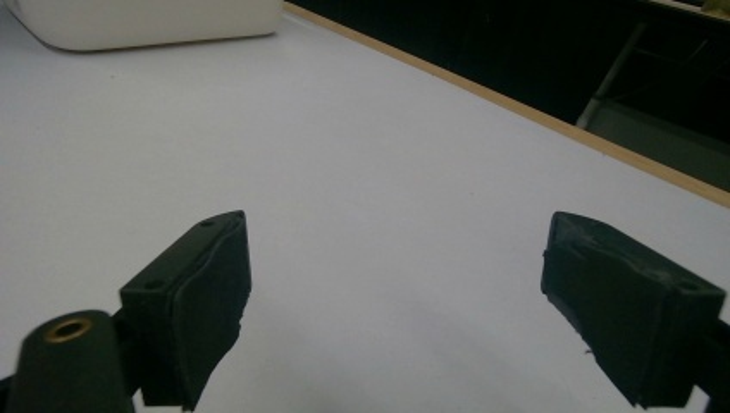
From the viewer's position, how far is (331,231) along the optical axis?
20.7 centimetres

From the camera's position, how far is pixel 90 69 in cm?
30.4

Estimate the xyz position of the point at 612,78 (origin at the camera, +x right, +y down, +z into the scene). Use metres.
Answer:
(0.908, -0.470, 1.362)

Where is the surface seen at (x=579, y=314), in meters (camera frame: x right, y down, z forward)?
(0.049, 0.025, 0.085)

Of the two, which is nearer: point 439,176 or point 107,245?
point 107,245

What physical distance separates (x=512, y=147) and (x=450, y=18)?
4.226 feet

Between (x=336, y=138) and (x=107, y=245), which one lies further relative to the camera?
(x=336, y=138)

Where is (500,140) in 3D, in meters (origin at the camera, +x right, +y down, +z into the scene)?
(0.121, -0.059, 0.334)

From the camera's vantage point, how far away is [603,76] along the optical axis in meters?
1.38

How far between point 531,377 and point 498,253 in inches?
2.90

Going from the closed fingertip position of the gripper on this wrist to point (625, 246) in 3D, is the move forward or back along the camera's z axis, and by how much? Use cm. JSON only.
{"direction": "back", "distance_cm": 3.5}

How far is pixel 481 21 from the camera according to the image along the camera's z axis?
1.39 meters

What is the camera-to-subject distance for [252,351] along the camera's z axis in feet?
0.48

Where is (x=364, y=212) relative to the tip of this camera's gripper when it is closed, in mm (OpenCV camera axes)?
(-9, -3, 112)

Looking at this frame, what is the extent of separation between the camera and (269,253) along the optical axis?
18.7 centimetres

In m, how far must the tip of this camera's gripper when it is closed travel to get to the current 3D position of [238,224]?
0.04

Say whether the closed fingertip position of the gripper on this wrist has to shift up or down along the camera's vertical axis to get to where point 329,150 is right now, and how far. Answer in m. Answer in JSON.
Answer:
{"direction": "up", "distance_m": 0.047}

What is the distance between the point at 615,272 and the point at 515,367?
0.340 feet

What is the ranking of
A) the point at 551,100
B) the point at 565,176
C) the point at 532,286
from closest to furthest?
the point at 532,286 → the point at 565,176 → the point at 551,100

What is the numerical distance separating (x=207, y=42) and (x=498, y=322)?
0.39m

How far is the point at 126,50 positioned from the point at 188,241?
0.35 metres

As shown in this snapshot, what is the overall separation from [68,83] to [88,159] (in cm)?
10.9

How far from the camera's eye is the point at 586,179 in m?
0.30

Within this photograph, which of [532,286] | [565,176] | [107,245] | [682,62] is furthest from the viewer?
[682,62]

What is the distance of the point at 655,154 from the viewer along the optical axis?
1402 mm

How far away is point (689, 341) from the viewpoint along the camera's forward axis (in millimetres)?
64

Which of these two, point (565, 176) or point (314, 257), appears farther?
point (565, 176)
